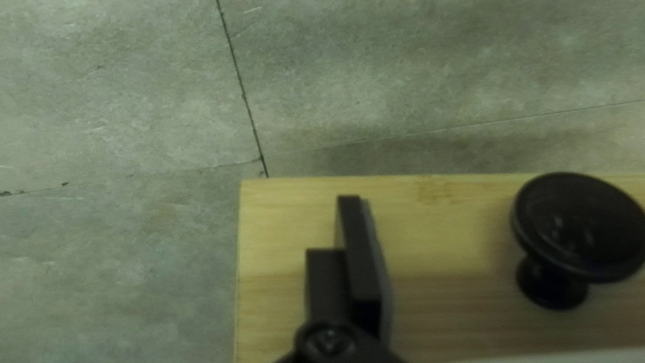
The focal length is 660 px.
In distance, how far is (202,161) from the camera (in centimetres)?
29.8

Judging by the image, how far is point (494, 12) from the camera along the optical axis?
255 millimetres

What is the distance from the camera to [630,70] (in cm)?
28.1

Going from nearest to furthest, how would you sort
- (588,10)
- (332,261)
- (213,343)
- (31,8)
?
1. (332,261)
2. (31,8)
3. (588,10)
4. (213,343)

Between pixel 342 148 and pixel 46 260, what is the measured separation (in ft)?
0.570

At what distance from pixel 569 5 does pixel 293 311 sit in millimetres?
165

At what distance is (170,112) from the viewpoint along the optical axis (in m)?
0.276

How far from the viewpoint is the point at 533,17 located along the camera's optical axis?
0.258 m

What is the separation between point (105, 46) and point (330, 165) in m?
0.114

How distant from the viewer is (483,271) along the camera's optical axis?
0.179 metres

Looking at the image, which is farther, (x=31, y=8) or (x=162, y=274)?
(x=162, y=274)

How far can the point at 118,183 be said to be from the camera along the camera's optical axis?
12.05 inches

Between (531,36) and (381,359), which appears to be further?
(531,36)

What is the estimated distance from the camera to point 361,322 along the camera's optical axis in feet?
0.373

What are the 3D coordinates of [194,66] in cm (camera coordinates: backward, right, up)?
(-26.0, -5.1, 4.6)

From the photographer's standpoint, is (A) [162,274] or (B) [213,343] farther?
(B) [213,343]

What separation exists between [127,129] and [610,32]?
20.1cm

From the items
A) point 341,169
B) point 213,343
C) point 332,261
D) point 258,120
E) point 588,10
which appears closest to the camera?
point 332,261

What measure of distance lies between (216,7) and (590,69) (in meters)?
0.154

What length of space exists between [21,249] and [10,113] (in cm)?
9.6

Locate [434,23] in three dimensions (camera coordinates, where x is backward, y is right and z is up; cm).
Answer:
(-25.6, 4.2, 6.0)

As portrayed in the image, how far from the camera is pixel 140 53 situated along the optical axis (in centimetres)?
25.4

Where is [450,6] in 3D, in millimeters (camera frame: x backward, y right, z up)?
(-251, 48, 65)
